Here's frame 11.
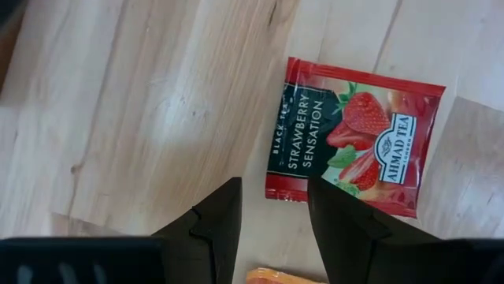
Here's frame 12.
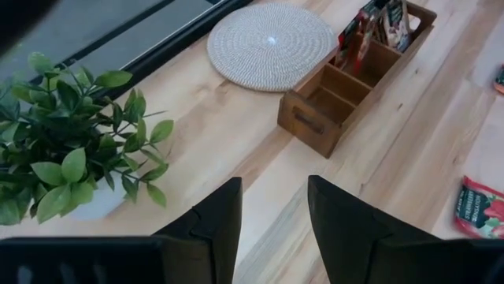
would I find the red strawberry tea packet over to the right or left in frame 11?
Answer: right
